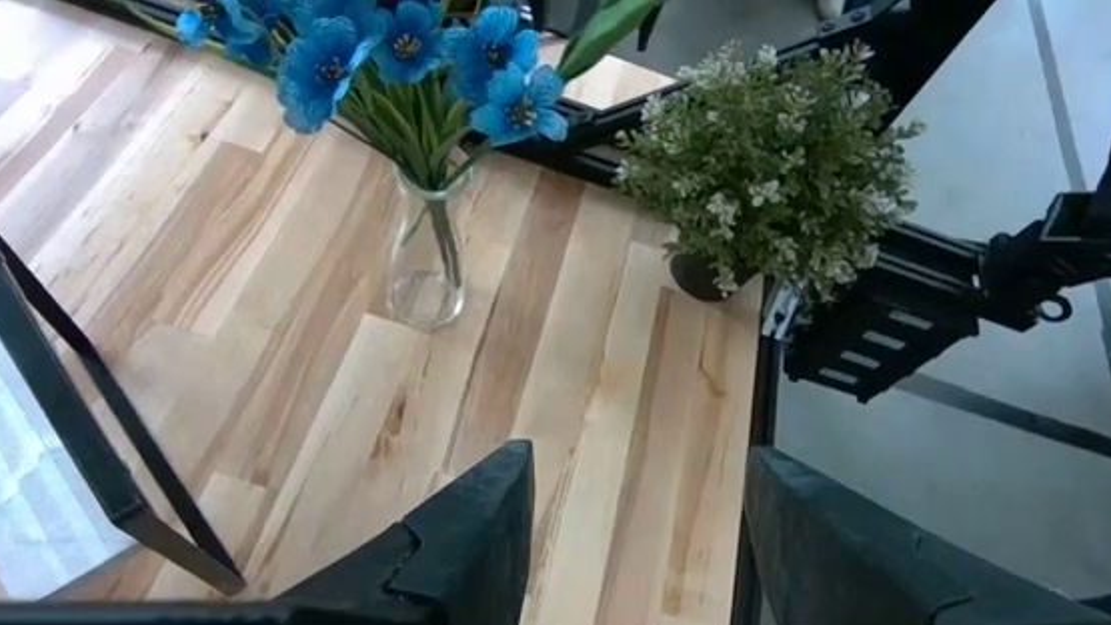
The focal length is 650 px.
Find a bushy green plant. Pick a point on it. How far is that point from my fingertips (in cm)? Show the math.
Where the fingertips would meet: pixel (648, 477), depth ≈ 11.0 cm
Bushy green plant: pixel (765, 165), depth ≈ 40.2 cm
Ahead = object depth - fingertip depth = 40.2 - 11.0 = 29.2 cm
Right of the fingertips ≈ 10.0 cm
Down from the fingertips ≈ -14.3 cm
Distance = sqrt(ahead^2 + right^2 + down^2) = sqrt(29.2^2 + 10.0^2 + (-14.3)^2) = 34.0 cm
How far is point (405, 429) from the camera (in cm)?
45.7
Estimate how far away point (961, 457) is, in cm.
170.7
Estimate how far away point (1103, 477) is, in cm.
180.4
